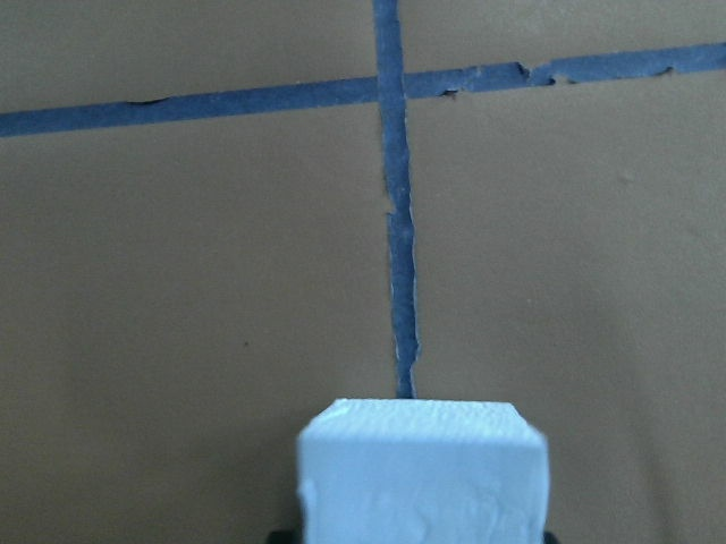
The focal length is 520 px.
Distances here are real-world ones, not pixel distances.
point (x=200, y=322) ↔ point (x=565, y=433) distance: 14 centimetres
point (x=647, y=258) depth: 18 centimetres
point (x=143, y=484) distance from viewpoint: 19 centimetres
